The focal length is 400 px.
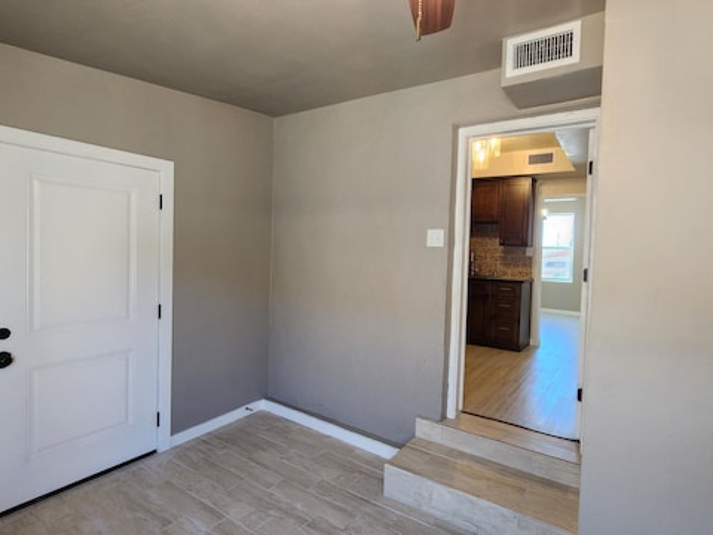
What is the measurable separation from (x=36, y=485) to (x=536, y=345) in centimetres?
529

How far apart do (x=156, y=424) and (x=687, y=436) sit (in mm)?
3058

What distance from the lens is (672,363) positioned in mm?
1404

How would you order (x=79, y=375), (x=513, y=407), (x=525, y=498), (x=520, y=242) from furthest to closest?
1. (x=520, y=242)
2. (x=513, y=407)
3. (x=79, y=375)
4. (x=525, y=498)

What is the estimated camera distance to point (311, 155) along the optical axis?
3289 mm

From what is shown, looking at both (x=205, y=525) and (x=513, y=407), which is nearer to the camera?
(x=205, y=525)

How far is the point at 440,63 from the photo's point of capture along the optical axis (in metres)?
2.31

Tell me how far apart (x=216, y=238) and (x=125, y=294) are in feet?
2.51

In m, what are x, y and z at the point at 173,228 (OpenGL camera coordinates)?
(-1.31, 0.28, -2.88)

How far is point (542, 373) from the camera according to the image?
159 inches

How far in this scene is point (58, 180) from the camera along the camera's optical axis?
2.36m

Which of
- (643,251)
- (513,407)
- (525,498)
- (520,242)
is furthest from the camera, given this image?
(520,242)

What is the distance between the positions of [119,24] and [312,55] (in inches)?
37.7

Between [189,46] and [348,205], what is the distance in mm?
1432

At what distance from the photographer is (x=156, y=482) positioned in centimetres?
255

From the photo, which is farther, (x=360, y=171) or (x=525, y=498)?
(x=360, y=171)

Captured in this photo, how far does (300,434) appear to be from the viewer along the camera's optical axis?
3205 mm

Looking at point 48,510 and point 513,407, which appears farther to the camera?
point 513,407

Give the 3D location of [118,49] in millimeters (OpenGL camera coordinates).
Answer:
(-1314, 1202, -2223)

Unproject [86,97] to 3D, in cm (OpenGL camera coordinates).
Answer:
(-164, 104, -246)

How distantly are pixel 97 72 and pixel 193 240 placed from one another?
3.91 feet

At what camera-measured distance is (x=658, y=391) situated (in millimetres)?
1422

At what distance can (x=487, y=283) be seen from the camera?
526 centimetres
